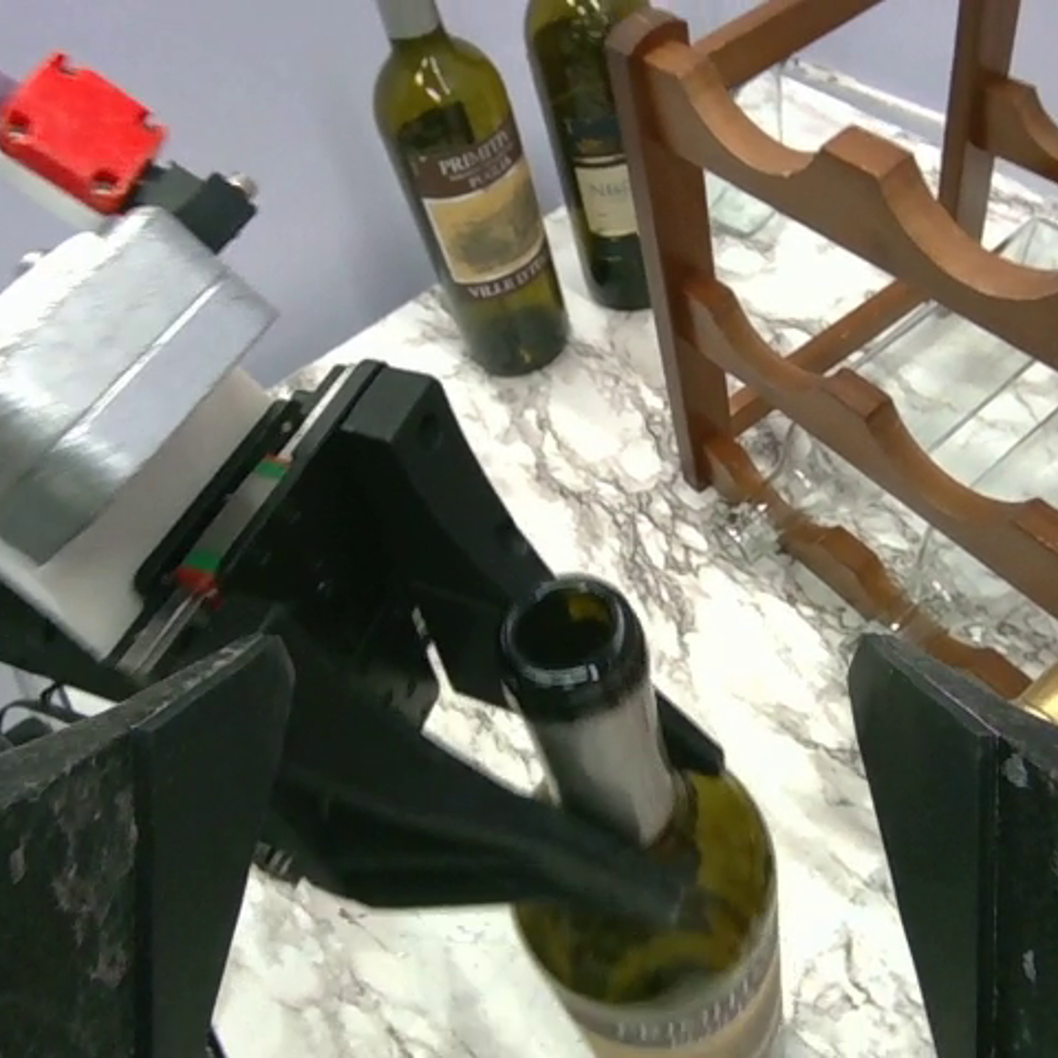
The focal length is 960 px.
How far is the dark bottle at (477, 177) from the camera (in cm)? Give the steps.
Physical span ~ 6.9 cm
Opposite edges: (408, 201), (525, 162)
Apparent span = sqrt((525 - 408)**2 + (201 - 162)**2) = 123 px
Depth = focal length * physical span / apparent span = 960 * 6.9 / 123 = 53.9 cm
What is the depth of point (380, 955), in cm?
44.0
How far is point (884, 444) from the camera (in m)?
0.38
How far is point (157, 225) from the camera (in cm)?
12.9
